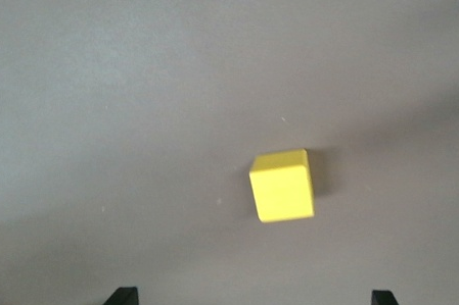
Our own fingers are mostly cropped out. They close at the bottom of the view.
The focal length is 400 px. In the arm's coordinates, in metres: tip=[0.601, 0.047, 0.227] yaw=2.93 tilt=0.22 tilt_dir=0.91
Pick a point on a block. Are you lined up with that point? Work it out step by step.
Block: pixel (283, 187)
Going straight down, the gripper lands at: (294, 144)
Gap right in the picture ≈ -0.006 m
Gap up in the picture ≈ -0.024 m
Picture right, in the arm's axes = (cos(yaw), sin(yaw)) = (cos(2.93), sin(2.93)) = (-0.978, 0.210)
Picture up, in the arm's axes = (-sin(yaw), cos(yaw)) = (-0.210, -0.978)
Move = gap right × picture right + gap up × picture up = -0.006 × (-0.978, 0.210) + (-0.024) × (-0.210, -0.978) = (0.011, 0.022) m
Goal = tip + move = (0.601, 0.047) + (0.011, 0.022) = (0.612, 0.069) m
Length of the move = √(0.011² + 0.022²) = 0.025 m
Lined up (within 0.02 m)? 0.025 ≥ 0.02, so no
